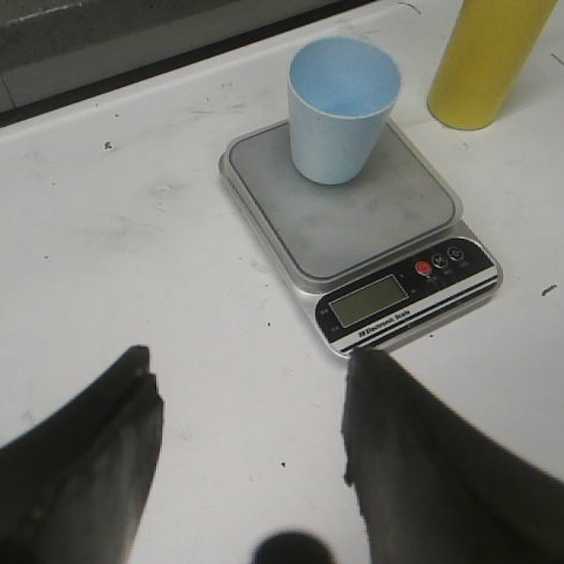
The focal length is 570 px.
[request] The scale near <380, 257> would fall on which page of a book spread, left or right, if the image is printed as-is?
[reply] right
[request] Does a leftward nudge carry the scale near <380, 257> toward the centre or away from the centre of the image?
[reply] toward the centre
